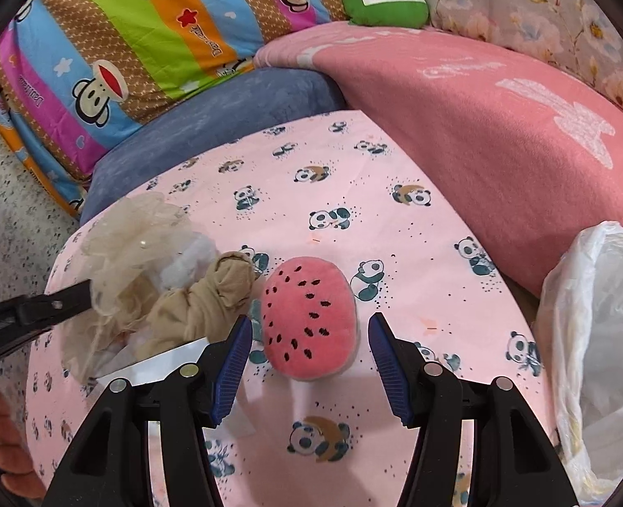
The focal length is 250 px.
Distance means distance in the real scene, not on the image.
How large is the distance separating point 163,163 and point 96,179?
0.930 ft

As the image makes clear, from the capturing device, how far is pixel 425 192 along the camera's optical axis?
0.208 metres

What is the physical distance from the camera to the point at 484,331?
13.0 centimetres

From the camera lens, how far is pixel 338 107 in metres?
0.582

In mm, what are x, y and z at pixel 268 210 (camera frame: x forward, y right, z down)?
(234, -39, -40)

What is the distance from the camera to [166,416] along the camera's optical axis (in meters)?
0.052

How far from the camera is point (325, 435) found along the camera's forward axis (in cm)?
11.9

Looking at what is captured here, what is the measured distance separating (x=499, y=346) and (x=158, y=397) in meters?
0.179

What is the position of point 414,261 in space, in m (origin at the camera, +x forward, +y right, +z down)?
(0.172, 0.073, 0.006)

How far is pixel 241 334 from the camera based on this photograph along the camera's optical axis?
102 millimetres

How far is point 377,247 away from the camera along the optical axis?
0.186 m

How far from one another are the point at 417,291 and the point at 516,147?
0.809ft

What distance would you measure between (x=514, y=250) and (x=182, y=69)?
97.2 cm

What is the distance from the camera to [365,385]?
13.2 centimetres

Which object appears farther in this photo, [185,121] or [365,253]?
[185,121]

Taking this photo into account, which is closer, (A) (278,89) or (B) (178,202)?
(B) (178,202)

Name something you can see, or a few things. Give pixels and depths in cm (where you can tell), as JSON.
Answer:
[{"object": "striped monkey-print cushion", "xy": [122, 53]}, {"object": "pink watermelon plush", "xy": [308, 317], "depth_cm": 12.9}, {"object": "pink blanket", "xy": [493, 102], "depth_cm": 22.2}, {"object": "green pillow", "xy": [383, 1]}, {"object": "white-lined trash bin", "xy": [588, 343]}, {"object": "knotted tan stocking", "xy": [209, 302], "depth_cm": 14.5}]
